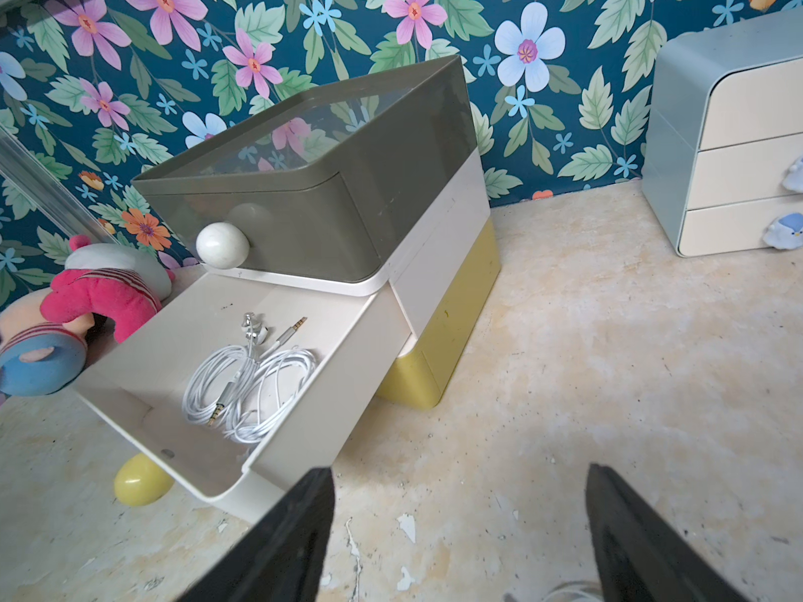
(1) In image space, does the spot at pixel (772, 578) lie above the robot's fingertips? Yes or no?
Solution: no
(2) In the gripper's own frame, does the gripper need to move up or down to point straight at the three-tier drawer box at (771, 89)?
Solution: up
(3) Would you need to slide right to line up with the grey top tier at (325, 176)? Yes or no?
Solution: no
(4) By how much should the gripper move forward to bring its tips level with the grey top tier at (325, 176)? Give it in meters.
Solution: 0.121 meters
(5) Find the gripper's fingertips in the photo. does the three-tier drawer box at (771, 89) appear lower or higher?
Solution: higher
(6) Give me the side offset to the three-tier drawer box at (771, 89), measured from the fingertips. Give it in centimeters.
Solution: 24.2 centimeters right
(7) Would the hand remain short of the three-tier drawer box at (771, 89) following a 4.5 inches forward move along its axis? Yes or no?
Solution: yes
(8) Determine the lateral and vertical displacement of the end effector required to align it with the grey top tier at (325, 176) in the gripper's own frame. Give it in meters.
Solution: 0.067 meters left, 0.060 meters up
